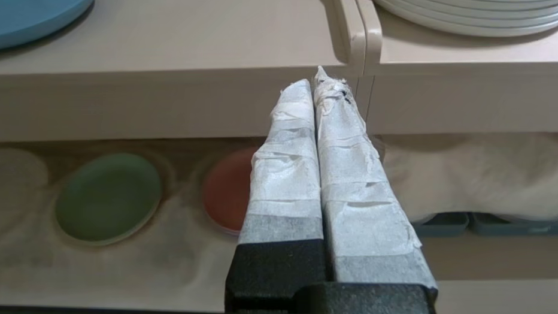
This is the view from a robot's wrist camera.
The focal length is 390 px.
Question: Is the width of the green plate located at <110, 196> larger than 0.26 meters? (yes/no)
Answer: No

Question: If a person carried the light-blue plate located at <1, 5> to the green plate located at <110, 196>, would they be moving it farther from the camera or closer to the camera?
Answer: Farther

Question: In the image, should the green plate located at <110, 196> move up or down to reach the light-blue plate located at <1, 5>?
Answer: Up

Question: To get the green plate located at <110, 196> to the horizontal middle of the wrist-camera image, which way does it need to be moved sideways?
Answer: Right

